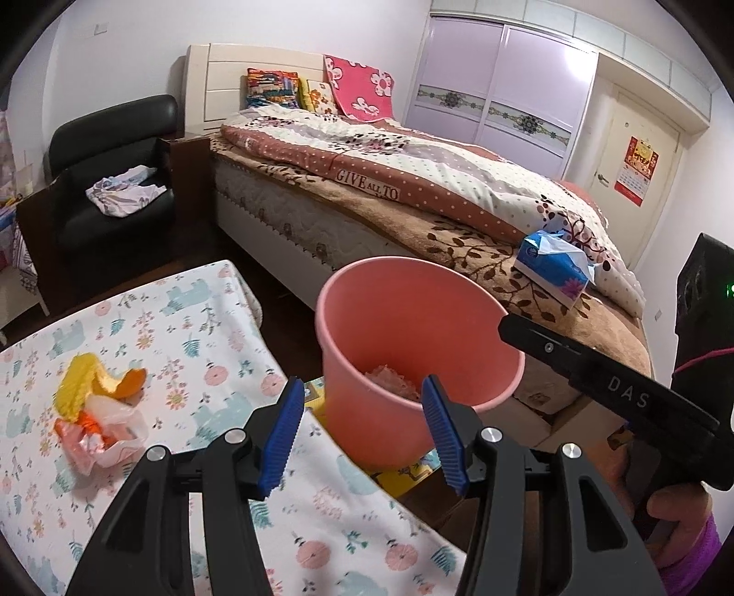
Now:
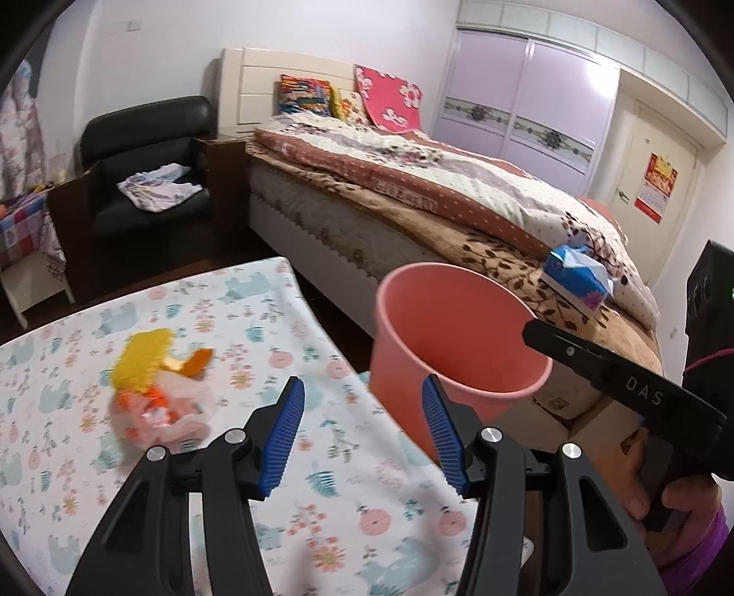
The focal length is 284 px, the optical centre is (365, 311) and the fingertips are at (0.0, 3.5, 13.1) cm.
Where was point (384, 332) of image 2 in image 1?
[323, 340]
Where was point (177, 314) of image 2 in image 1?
[120, 329]
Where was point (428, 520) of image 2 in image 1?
[373, 553]
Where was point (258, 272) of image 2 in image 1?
[200, 279]
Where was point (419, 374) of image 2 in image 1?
[359, 390]
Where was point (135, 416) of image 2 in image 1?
[69, 445]
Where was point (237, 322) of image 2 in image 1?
[176, 335]
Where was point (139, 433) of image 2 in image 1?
[76, 461]
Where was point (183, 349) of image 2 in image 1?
[124, 367]
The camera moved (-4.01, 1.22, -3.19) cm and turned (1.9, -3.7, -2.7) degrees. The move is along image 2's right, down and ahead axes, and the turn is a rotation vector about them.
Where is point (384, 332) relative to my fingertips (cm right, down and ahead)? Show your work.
Match in image 1: (323, 340)
Lens distortion: small
Corrected for the turn = (323, 340) rotated by (-1.9, 3.7, 2.7) degrees = (340, 348)
Disparity in x = 340 - 384 = -44 px
Pixels from centre = 340 - 365 = -25 px
Depth = (focal length * move right - pixels from centre * move ahead) / disparity = (284 * (-4.01) - (-25) * (-3.19)) / (-44) = (-1138.84 - 79.75) / (-44) = -1218.59 / (-44) = 27.7 cm
Right of the camera = (x - centre x) * depth / focal length = (384 - 365) * 27.7 / 284 = 1.9 cm
Down from the camera = (y - centre y) * depth / focal length = (332 - 311) * 27.7 / 284 = 2.0 cm
Offset = (right, down, depth) - fingertips = (1.9, 2.0, 27.7) - (0.0, 3.5, 13.1) = (1.9, -1.5, 14.6) cm
Would closing now pinch that exact spot? no
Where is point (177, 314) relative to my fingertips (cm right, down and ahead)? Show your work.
Match in image 1: (120, 329)
Lens distortion: too large to triangulate
Depth ~ 27.2 cm
Right of the camera ~ -21.5 cm
Down from the camera ~ 0.3 cm
Offset = (right, down, depth) - fingertips = (-21.5, 0.3, 27.2) - (0.0, 3.5, 13.1) = (-21.5, -3.2, 14.1) cm
Would closing now pinch that exact spot? no
